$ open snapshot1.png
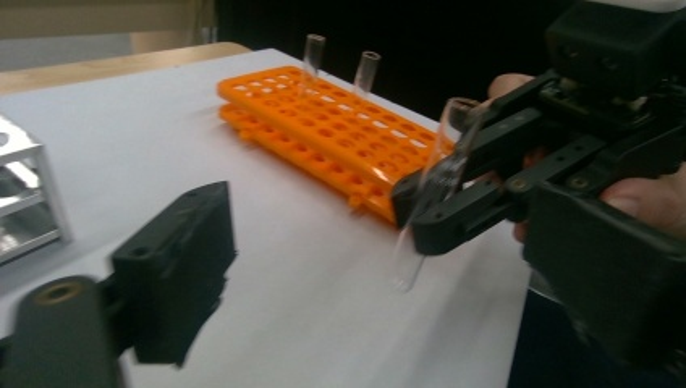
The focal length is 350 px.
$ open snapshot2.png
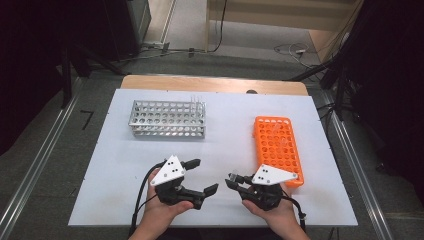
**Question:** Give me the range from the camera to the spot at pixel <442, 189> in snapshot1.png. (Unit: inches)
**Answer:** I'd say 5.8 inches.

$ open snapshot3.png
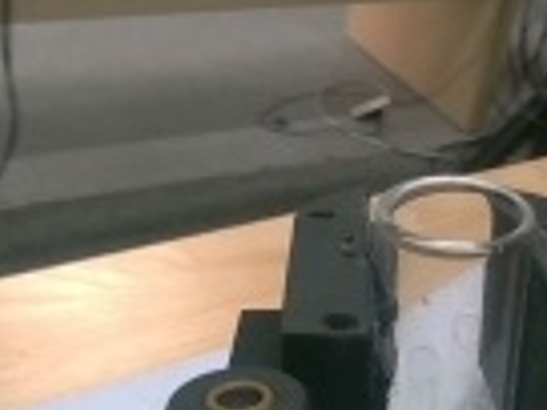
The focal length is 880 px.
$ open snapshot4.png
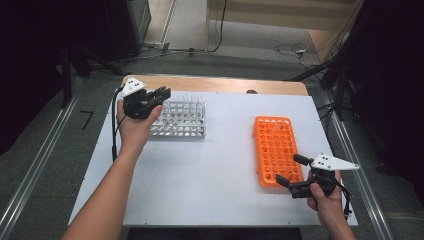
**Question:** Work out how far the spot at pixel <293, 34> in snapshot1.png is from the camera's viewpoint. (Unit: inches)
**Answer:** 52.7 inches or so.

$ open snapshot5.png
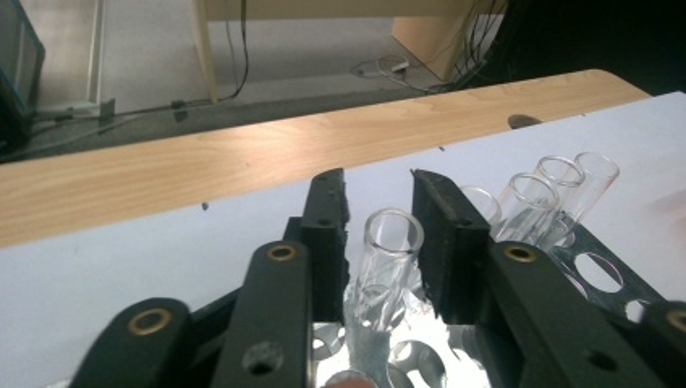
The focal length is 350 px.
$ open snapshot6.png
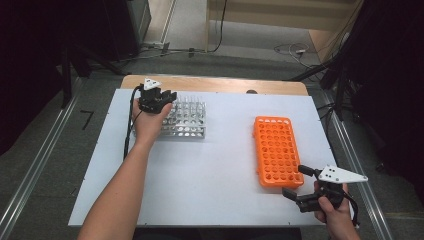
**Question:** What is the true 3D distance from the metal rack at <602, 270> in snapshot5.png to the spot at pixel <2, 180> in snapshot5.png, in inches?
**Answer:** 14.8 inches or so.

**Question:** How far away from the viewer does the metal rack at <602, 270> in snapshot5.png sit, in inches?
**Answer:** Looks like 5.7 inches.

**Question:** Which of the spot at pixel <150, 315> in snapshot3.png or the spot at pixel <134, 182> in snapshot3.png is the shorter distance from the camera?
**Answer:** Going with the spot at pixel <150, 315> in snapshot3.png.

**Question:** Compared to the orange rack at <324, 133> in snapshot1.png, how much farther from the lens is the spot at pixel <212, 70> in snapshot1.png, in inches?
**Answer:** Just about 6.5 inches.

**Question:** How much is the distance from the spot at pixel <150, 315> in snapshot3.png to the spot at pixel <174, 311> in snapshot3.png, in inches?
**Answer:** 0.4 inches

